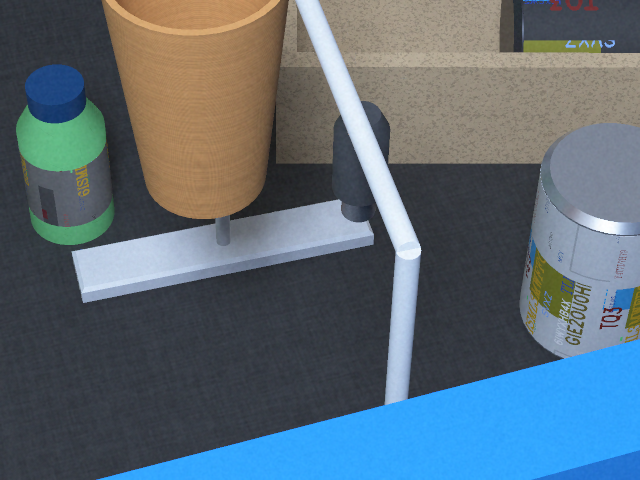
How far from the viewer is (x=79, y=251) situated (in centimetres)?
92.4

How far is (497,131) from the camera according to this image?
3.175ft

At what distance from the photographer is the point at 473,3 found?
42.24 inches

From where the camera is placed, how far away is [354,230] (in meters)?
0.94

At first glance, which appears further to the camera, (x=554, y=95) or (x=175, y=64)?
(x=554, y=95)

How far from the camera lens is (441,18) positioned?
1.06 meters

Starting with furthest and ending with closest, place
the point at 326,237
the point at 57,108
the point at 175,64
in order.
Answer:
the point at 326,237 → the point at 57,108 → the point at 175,64

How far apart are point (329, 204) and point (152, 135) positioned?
0.966ft

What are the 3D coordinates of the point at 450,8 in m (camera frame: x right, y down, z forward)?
(0.081, -0.143, 1.069)

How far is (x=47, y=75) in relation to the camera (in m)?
0.89

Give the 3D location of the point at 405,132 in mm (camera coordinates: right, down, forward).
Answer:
(48, -60, 967)

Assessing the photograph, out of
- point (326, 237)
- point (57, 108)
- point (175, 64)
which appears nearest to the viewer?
point (175, 64)

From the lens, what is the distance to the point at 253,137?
0.67 meters

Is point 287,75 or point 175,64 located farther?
point 287,75

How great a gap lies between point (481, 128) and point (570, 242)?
0.15 metres

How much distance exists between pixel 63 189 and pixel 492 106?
23.8 cm

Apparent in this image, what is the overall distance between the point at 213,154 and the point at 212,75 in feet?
0.15

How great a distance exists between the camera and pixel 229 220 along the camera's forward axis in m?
0.92

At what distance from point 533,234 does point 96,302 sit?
0.23 metres

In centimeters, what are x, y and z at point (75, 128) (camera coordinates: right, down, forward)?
(-12.5, -5.7, 88.8)

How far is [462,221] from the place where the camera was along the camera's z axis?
958 millimetres

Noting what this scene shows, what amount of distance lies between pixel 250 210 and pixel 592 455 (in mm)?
698

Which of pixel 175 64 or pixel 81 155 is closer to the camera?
pixel 175 64
